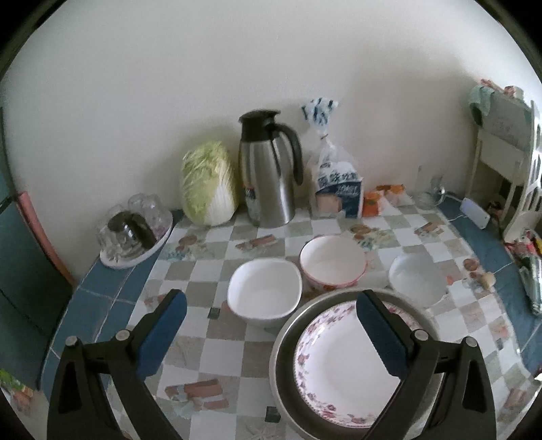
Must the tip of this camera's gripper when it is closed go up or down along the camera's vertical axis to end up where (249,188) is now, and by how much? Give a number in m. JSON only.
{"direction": "up", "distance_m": 0.138}

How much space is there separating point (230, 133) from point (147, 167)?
299 mm

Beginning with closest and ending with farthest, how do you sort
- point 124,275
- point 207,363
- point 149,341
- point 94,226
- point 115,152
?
point 149,341, point 207,363, point 124,275, point 115,152, point 94,226

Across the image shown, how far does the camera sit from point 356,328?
0.259 m

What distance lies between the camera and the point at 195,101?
45.1 cm

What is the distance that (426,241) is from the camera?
1.335 ft

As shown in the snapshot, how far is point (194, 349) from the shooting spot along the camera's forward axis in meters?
0.288

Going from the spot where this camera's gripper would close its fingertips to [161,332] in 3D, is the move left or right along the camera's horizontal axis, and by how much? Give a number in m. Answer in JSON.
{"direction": "left", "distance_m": 0.047}

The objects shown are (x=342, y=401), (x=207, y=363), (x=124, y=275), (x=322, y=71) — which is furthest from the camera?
(x=124, y=275)

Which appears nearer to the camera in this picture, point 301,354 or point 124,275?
point 301,354

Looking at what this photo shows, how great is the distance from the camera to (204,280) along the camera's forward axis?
1.334ft

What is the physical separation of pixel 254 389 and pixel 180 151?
601mm

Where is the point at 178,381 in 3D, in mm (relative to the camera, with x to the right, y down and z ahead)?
(-143, 233, 241)

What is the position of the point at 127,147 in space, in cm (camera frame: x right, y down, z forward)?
(-46.1, -27.7, 51.7)

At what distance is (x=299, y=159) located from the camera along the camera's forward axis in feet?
1.314

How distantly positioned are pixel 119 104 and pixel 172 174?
0.316 meters

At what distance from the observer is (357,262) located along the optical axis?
333 millimetres

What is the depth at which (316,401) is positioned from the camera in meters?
0.175

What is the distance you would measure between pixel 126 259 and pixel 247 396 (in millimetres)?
462

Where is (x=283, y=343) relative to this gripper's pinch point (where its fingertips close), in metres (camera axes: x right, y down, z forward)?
(0.017, 0.104, 0.103)

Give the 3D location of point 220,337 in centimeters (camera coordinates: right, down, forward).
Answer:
(-8.2, 17.3, 30.5)

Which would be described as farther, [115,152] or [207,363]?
[115,152]

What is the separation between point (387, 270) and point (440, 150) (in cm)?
49.2

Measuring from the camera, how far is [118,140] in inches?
19.65

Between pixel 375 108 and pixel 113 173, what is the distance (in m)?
0.866

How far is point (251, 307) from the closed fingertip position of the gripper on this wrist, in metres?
0.235

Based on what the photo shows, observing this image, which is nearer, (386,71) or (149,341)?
(149,341)
